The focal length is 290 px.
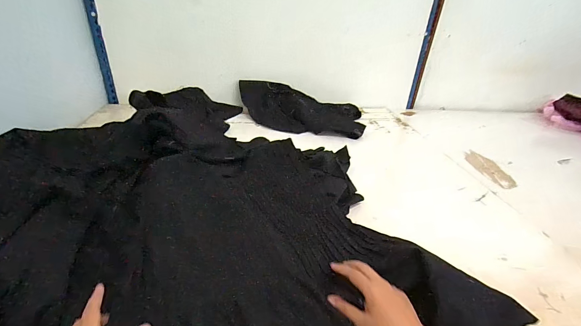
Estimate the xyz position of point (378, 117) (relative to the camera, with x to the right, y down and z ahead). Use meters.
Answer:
(0.364, -0.185, 1.205)

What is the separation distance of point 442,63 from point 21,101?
1.802m

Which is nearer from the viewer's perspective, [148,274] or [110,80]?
[148,274]

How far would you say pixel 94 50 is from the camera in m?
1.078

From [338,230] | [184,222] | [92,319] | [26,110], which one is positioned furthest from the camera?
[26,110]

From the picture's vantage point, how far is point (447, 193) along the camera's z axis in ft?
2.652

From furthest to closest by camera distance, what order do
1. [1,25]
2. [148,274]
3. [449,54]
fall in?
[449,54]
[1,25]
[148,274]

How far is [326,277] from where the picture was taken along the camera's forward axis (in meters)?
0.419

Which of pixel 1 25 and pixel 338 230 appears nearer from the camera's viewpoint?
pixel 338 230

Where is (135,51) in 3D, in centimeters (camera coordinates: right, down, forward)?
(-58.2, -41.7, 111.3)

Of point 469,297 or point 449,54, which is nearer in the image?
point 469,297

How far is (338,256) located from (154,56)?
1.063 m

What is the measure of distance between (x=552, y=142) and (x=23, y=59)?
1.708 meters

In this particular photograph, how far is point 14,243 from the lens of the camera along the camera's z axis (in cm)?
40.8

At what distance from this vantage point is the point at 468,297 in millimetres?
399

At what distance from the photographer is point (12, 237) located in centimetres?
41.2

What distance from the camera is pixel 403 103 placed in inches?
52.44

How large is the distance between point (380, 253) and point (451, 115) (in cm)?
105.8

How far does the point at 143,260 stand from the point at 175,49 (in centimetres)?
98.1

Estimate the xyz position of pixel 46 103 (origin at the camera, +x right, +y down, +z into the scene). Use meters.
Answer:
(-0.691, -0.169, 0.840)

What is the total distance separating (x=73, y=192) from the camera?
19.41 inches

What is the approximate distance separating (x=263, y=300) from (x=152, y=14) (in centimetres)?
110.8

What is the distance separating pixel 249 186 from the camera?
0.559 metres
